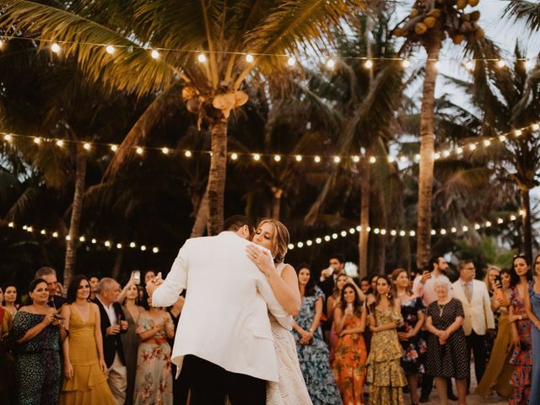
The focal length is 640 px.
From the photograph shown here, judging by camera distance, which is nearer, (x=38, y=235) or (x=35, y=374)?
(x=35, y=374)

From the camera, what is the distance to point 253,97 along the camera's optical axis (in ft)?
74.4

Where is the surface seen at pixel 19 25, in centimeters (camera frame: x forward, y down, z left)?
(914, -253, 358)

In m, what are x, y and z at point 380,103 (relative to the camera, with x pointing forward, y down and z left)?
(14.70, -2.28, -2.55)

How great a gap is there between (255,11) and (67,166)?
12.0 meters

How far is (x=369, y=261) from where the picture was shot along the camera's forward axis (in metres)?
27.2

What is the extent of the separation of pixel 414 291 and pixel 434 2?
18.2 feet

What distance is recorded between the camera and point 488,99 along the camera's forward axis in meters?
16.6

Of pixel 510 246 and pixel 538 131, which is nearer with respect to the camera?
pixel 538 131

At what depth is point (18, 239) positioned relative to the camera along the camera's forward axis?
2786 centimetres

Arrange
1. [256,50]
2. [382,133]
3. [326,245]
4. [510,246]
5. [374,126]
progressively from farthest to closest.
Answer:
[510,246] → [326,245] → [382,133] → [374,126] → [256,50]

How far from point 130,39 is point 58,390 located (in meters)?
5.88

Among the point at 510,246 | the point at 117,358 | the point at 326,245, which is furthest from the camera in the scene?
the point at 510,246

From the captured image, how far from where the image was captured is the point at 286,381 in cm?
457

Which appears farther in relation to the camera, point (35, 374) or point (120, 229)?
point (120, 229)

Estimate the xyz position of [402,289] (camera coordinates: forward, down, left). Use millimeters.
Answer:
(9172, 1254, -1897)

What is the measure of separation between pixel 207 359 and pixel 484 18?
10781mm

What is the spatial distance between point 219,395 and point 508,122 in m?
15.6

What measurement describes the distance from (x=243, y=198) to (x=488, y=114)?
1071 cm

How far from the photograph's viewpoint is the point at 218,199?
1056cm

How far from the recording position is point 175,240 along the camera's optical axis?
28.4m

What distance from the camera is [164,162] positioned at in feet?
78.7

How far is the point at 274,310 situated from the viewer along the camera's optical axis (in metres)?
4.05
